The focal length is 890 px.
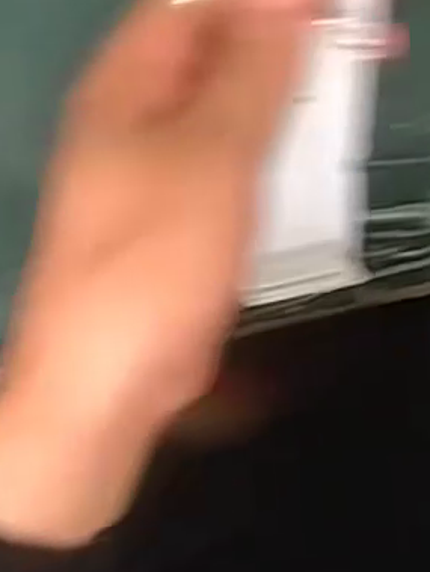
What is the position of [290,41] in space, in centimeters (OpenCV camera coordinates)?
(2.0, -6.4, 23.2)

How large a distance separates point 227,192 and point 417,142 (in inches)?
6.06

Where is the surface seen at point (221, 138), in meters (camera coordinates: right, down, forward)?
(0.002, -0.038, 0.228)

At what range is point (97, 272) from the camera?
0.219m

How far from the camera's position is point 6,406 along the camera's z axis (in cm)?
23.2

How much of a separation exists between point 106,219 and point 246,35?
0.061m

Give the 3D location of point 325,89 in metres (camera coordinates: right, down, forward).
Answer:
(0.033, -0.058, 0.264)

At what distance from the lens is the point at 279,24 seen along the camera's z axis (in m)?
0.228

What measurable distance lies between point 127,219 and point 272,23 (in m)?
0.064

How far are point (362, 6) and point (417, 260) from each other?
0.143 meters

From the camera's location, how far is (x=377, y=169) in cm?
36.0

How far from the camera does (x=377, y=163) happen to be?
0.359m

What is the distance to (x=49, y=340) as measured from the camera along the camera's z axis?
22.7cm

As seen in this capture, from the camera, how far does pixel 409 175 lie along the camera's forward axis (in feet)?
1.185

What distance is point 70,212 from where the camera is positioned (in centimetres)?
22.1

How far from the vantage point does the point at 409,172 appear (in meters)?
0.361
